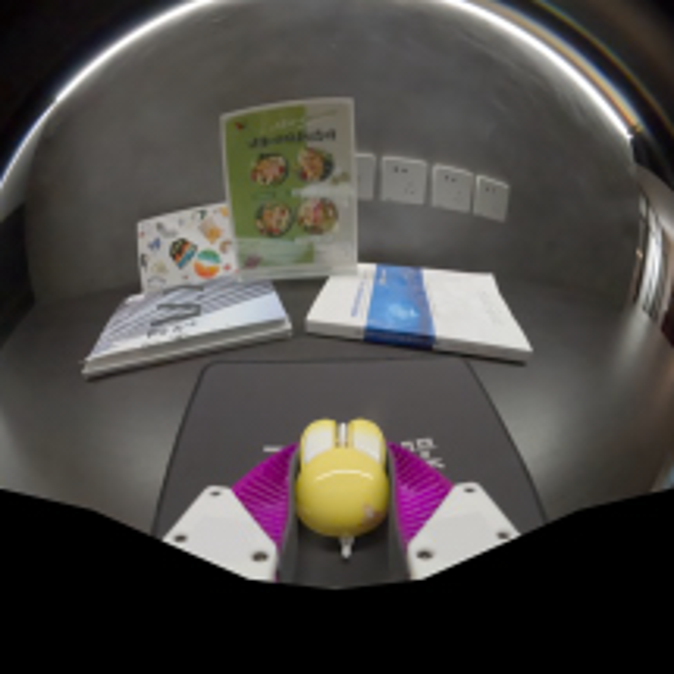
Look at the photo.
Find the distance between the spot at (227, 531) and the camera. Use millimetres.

65 mm

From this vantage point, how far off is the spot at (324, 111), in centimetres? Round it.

31 cm

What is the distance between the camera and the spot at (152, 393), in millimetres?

240 mm

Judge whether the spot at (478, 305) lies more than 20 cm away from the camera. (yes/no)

yes

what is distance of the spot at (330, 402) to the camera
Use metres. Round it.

0.24 m

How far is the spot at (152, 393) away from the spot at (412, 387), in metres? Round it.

0.27 m

